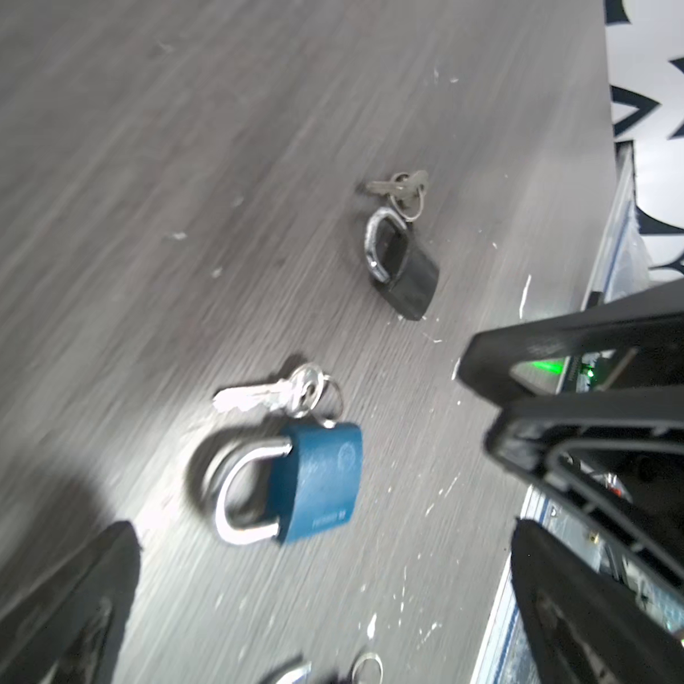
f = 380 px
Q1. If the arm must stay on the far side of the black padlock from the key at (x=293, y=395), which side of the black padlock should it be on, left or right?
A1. right

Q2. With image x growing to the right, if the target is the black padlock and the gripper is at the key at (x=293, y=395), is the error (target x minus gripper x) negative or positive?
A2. positive

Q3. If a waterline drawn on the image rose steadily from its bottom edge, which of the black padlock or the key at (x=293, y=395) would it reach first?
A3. the key

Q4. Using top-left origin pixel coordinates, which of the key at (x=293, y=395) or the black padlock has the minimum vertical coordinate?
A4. the black padlock

